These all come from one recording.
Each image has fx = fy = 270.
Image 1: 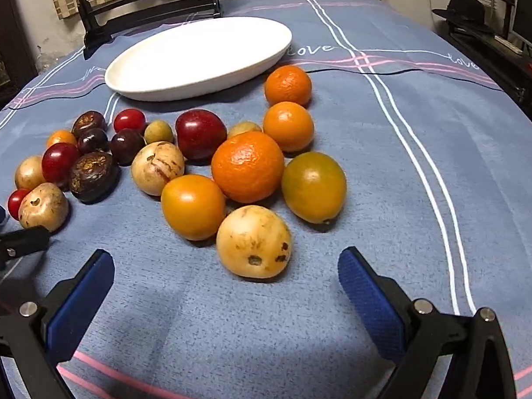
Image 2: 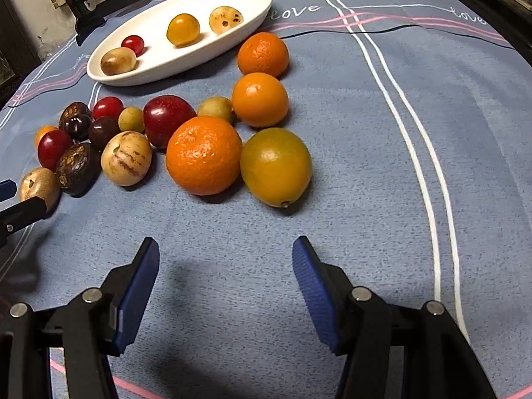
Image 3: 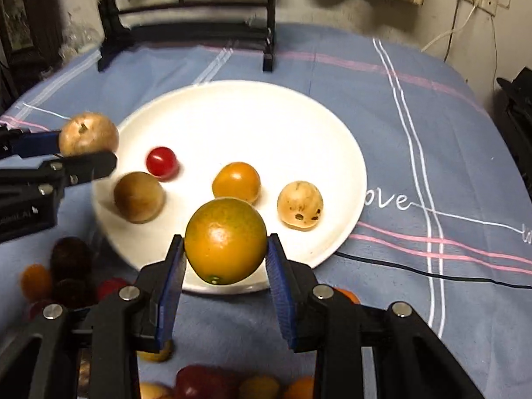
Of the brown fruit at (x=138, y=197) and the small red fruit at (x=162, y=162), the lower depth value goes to the brown fruit.
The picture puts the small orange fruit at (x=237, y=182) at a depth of 0.213 m.
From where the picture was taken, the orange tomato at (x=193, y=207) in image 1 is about 0.141 m away.
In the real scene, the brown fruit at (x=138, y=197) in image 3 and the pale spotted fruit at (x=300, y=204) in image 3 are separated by 0.130 m, point to point.
